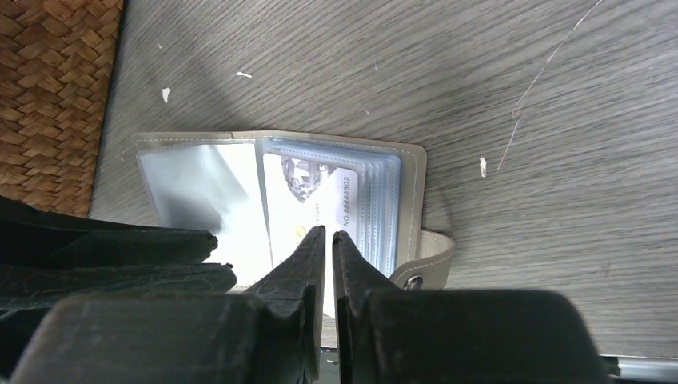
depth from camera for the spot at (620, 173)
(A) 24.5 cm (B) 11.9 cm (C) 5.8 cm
(B)
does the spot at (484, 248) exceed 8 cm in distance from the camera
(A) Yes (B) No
(A)
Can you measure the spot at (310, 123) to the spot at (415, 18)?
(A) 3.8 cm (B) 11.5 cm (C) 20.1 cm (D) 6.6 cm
(D)
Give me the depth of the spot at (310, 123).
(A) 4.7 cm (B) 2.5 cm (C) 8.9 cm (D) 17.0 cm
(D)
